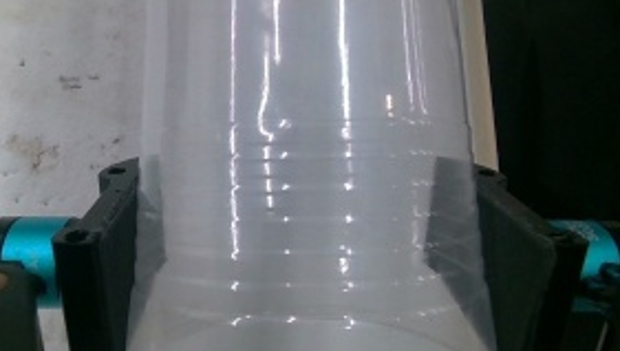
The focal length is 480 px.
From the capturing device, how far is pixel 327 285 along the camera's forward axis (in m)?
0.072

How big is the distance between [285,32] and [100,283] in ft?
0.161

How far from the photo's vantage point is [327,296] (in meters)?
0.072

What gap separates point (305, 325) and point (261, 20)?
48mm

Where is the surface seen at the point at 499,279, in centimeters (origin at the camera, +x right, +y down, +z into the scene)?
(3.1, 1.7, 8.3)

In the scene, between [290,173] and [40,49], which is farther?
[40,49]

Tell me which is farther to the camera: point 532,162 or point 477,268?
point 532,162

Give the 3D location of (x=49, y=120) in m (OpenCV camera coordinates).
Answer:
(-0.103, -0.022, 0.179)

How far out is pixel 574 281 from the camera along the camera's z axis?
0.250 ft

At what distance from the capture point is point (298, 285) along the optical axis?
0.072m

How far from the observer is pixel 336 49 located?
0.080 meters

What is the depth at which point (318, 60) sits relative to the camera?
0.260 ft

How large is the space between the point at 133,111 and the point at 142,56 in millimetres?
23

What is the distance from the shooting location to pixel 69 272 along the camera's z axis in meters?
0.067

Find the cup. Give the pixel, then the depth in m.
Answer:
(305, 142), 0.076 m

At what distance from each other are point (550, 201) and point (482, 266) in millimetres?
250

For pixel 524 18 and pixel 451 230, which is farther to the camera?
pixel 524 18

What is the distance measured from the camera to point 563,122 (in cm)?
31.0
